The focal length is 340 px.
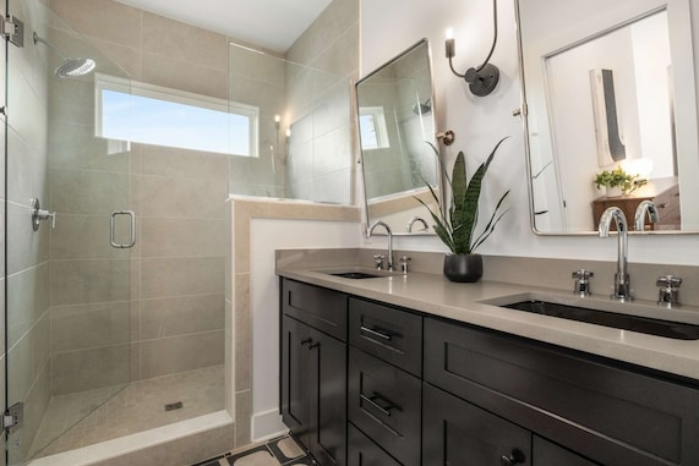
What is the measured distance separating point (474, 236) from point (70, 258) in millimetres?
2342

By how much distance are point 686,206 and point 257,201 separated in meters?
1.68

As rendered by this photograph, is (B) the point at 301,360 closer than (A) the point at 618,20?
No

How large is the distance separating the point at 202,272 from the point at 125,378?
887 mm

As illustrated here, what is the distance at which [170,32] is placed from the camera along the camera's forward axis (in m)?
2.70

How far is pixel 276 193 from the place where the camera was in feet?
6.77

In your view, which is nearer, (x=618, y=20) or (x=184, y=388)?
(x=618, y=20)

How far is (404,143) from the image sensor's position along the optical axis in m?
1.85

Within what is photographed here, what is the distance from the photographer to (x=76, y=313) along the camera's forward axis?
209 centimetres

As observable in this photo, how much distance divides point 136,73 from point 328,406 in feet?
8.94

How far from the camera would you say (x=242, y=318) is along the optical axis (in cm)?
175

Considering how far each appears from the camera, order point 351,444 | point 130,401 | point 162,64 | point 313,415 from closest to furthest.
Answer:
point 351,444 → point 313,415 → point 130,401 → point 162,64

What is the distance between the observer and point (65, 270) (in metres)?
2.07

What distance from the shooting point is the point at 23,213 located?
1580 mm

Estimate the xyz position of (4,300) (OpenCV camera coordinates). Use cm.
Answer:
(-136, 27, 133)

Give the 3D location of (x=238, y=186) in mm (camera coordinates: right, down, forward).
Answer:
(-649, -270, 1974)

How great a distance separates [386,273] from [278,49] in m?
2.44

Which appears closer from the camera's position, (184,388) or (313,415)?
(313,415)

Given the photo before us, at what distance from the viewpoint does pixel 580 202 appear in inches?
44.2

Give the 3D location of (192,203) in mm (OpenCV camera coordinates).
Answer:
(-1267, -237, 2743)

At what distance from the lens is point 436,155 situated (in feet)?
5.35

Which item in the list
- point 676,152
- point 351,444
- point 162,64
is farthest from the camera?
point 162,64

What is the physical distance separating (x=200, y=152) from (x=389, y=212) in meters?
1.74
